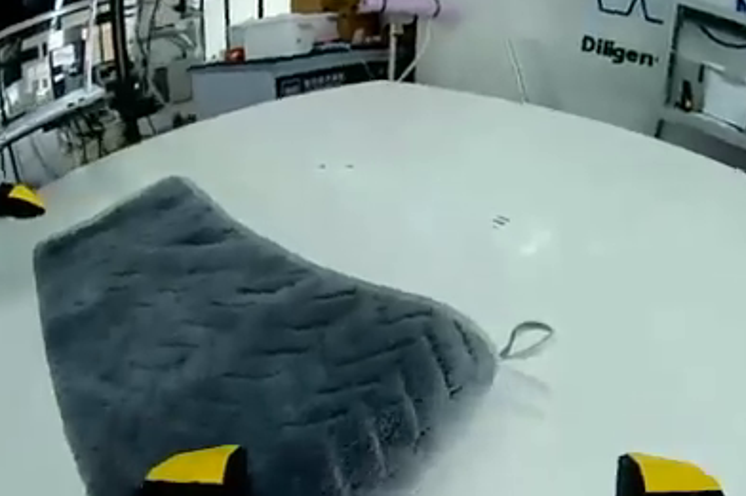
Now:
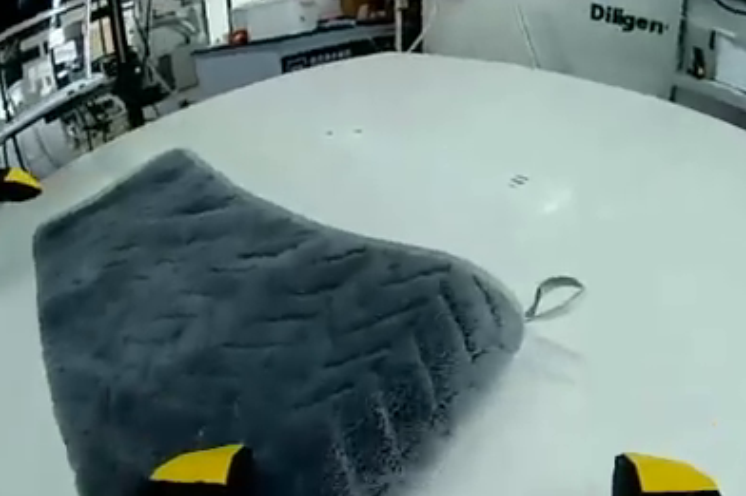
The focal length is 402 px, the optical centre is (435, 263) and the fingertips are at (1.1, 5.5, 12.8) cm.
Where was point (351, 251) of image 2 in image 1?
[342, 292]
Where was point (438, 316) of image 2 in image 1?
[422, 355]
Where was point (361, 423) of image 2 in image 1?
[354, 445]
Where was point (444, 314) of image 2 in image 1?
[427, 354]
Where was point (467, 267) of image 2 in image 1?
[447, 311]
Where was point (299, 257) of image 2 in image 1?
[295, 295]
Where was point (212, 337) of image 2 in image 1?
[213, 367]
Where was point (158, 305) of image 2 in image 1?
[161, 332]
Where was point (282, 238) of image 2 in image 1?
[279, 275]
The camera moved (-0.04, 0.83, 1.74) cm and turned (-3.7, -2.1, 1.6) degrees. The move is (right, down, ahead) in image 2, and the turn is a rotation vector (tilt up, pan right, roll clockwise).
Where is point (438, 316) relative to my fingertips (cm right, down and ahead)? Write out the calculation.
Same point in image 1: (422, 355)
Lens distortion: too large to triangulate
Depth by eye ≈ 13.4 cm
Right of the camera = (x - centre x) * depth / focal length = (438 - 435) * 13.4 / 402 = 0.1 cm
Down from the camera = (y - centre y) * depth / focal length = (316 - 263) * 13.4 / 402 = 1.8 cm
Offset = (right, down, depth) - fingertips = (0.1, 1.8, 13.4) - (1.1, 5.5, 12.8) = (-1.0, -3.7, 0.6) cm
Is that point where the fingertips would close? no
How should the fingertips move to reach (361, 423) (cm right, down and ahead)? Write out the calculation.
Same point in image 1: (354, 445)
Lens distortion: too large to triangulate
Depth by eye ≈ 10.9 cm
Right of the camera ≈ -2.2 cm
Down from the camera ≈ 4.7 cm
Offset = (right, down, depth) - fingertips = (-2.2, 4.7, 10.9) - (1.1, 5.5, 12.8) = (-3.3, -0.8, -1.9) cm
Is that point where the fingertips would close? maybe
